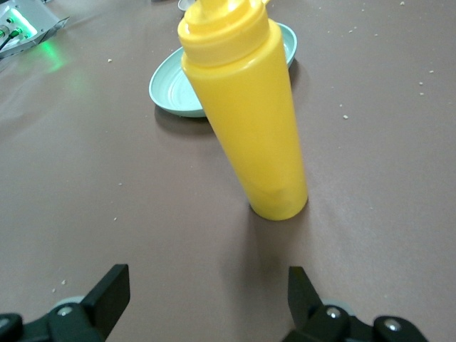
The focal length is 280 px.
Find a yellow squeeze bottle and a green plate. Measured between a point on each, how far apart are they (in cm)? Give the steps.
Yellow squeeze bottle: pixel (233, 58), depth ~ 10.7 cm
Green plate: pixel (172, 92), depth ~ 37.5 cm
Offset in the image plane ~ 10.3 cm
Depth offset = 37.5 - 10.7 = 26.8 cm
Total distance = sqrt(offset in the image plane**2 + depth offset**2) = sqrt(10.3**2 + 26.8**2) = 28.7 cm
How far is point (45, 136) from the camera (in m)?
0.433
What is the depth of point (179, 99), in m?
0.360
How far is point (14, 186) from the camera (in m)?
0.368
